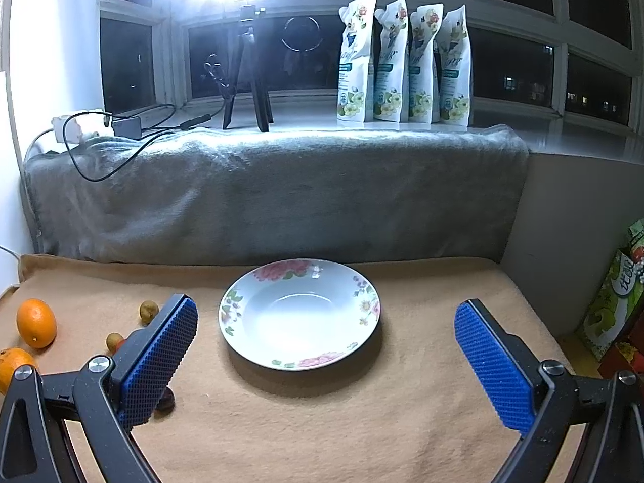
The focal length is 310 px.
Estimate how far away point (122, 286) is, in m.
0.396
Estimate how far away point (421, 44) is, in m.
0.467
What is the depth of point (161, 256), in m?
0.406
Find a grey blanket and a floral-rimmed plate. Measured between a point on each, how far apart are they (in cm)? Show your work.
Grey blanket: pixel (271, 190), depth ≈ 37.8 cm
Floral-rimmed plate: pixel (241, 337), depth ≈ 30.9 cm
Offset in the image plane ≈ 16.3 cm
Depth offset = 37.8 - 30.9 = 6.9 cm
Straight-line distance = √(offset in the image plane² + depth offset²) = √(16.3² + 6.9²) = 17.7 cm
